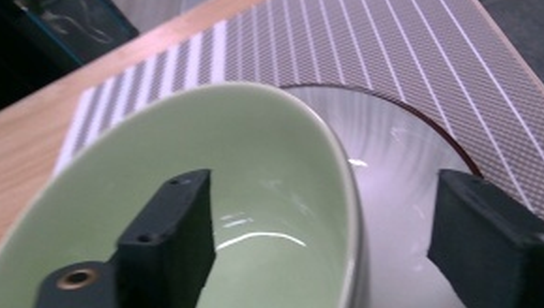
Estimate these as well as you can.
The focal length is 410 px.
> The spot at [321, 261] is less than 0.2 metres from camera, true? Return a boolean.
True
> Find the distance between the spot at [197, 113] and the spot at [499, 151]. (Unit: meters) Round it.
0.12
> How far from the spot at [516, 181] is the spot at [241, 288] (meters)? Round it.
0.11
